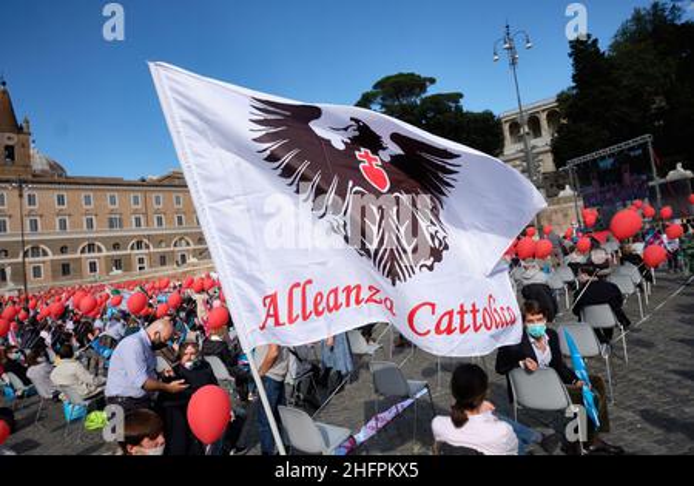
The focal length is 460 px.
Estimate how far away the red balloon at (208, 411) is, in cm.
290.0
